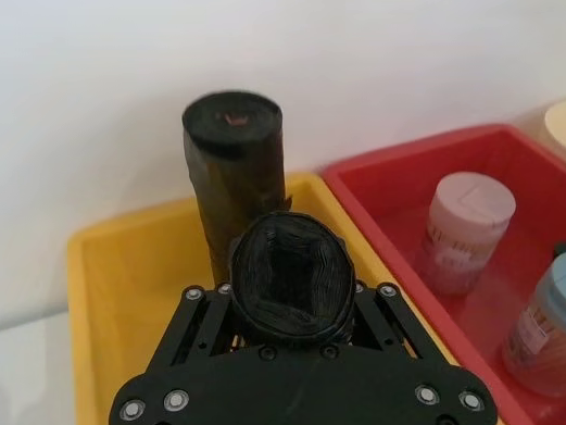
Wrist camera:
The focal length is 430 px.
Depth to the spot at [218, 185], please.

About 20.0 centimetres

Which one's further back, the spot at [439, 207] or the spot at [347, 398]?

The spot at [439, 207]

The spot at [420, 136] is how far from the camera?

About 35.8 centimetres

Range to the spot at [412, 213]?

About 39.0 centimetres

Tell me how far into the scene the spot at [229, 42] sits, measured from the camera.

About 25.0 centimetres

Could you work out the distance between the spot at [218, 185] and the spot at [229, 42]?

About 10.0 centimetres

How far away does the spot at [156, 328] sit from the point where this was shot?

About 30.4 centimetres

